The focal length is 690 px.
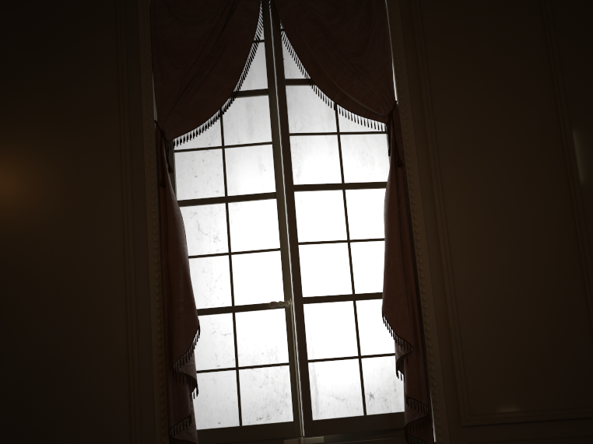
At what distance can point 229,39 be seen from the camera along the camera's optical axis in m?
3.87

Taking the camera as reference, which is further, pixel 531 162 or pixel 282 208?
pixel 282 208

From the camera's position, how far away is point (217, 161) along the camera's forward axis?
3.97m

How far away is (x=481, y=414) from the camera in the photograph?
3.25 metres

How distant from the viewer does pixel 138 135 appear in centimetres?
372

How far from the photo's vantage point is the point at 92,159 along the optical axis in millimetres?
3639

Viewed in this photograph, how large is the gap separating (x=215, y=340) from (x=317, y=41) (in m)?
1.73

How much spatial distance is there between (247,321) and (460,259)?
3.89 feet

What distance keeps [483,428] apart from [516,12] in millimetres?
2121

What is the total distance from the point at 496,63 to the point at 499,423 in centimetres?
182

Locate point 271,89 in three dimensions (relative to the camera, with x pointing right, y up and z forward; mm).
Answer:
(-143, 762, 4035)

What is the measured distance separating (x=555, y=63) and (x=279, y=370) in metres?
2.11

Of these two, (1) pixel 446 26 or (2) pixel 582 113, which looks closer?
(2) pixel 582 113

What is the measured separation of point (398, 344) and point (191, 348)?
1.03 meters

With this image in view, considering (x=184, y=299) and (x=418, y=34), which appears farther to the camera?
(x=418, y=34)

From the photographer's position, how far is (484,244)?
11.2 ft

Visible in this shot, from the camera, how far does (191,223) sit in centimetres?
389

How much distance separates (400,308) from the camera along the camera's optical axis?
3373 mm

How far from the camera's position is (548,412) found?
313cm

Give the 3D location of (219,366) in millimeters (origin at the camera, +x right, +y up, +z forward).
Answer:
(-416, -778, 3685)

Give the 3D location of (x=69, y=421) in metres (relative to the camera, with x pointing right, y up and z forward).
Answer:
(-1.08, -0.95, 3.28)
